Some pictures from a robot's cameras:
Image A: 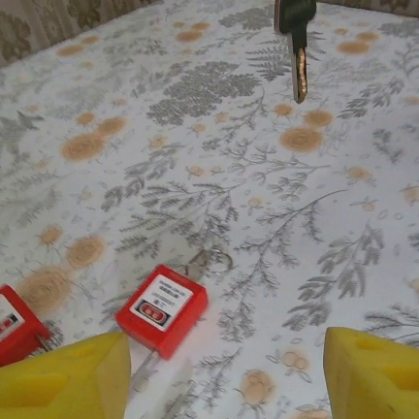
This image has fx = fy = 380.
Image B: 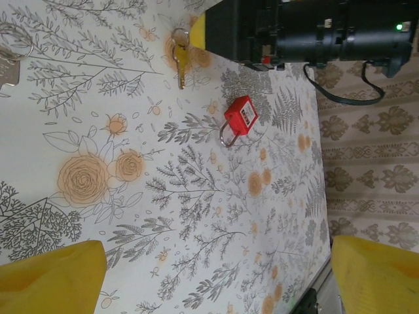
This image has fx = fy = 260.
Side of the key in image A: right.
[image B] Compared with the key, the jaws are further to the right in the image.
